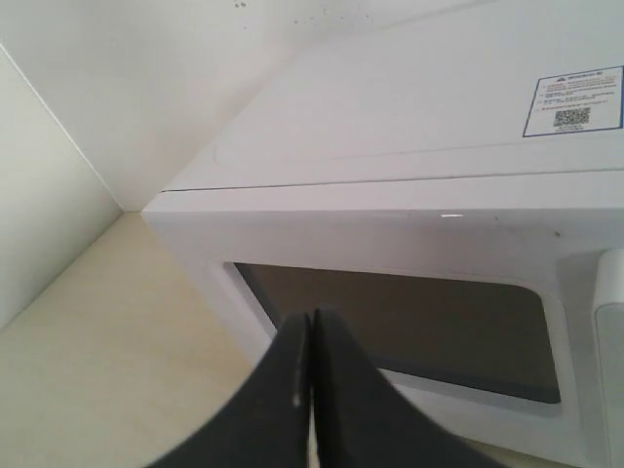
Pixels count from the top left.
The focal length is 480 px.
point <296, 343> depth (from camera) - 9.8 centimetres
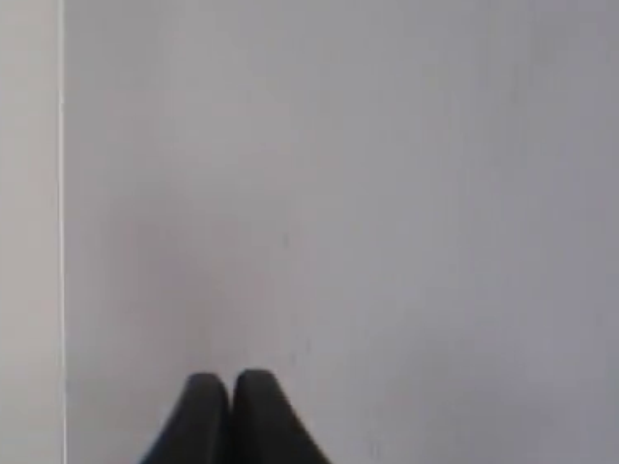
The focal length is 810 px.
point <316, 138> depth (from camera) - 88.8 centimetres
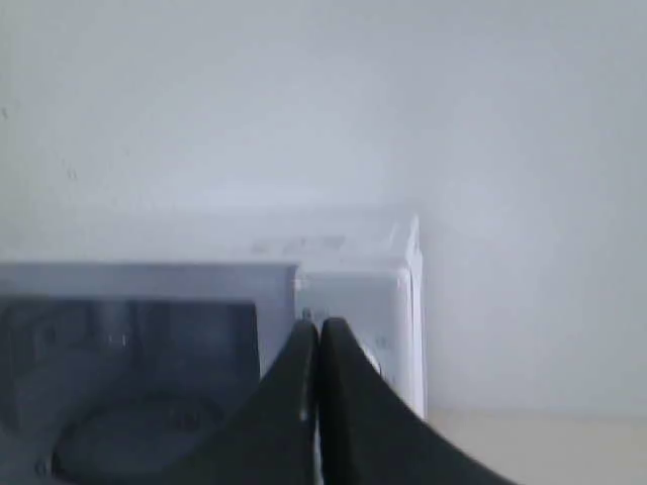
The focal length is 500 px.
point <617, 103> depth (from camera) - 57.1 centimetres
